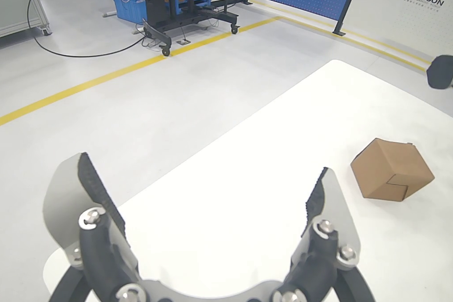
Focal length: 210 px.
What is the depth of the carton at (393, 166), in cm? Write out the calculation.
True span ≈ 12.1 cm
Endpoints: (359, 187), (418, 151)
Span in pixels = √((418 − 359)² + (187 − 151)²) = 69 px
Distance from the camera = focal length × true span ÷ span in pixels = 210 × 12.1 ÷ 69 = 36.8 cm
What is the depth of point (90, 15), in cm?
259.3
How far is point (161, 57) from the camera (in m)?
1.95
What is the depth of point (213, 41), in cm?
224.4
